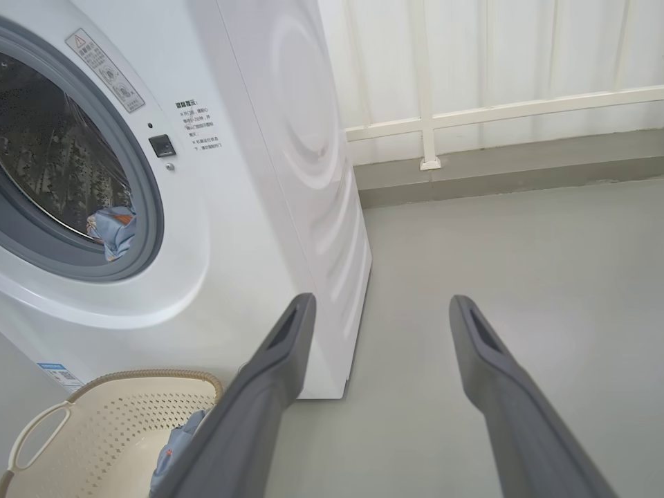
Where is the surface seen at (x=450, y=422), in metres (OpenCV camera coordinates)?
(0.149, 0.221, 0.411)

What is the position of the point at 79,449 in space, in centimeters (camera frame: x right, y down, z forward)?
(-31.3, 25.0, 43.9)

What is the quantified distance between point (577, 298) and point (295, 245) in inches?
17.96

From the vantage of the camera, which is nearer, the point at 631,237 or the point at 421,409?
the point at 421,409

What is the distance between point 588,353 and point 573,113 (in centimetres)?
64.1

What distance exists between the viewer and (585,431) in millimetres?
355

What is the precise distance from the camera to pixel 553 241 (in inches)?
23.72

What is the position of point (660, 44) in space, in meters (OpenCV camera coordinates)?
(0.713, -0.449, 0.621)

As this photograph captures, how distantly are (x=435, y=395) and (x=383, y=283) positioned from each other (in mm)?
237

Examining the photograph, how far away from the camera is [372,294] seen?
2.029 ft

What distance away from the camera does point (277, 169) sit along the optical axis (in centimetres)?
32.1

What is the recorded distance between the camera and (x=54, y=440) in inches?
16.41

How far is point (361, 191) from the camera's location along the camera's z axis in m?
0.82

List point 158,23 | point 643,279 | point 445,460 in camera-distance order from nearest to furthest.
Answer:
point 158,23, point 445,460, point 643,279

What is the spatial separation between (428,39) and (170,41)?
64.9 cm

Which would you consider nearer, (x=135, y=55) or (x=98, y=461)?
(x=135, y=55)

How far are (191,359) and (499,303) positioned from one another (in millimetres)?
462

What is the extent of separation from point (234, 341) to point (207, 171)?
214mm

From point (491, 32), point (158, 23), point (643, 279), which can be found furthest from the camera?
point (491, 32)

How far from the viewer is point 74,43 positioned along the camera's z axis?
0.26 meters

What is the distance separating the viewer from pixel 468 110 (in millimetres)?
757

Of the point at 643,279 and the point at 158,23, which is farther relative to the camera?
the point at 643,279

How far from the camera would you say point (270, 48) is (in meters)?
0.32
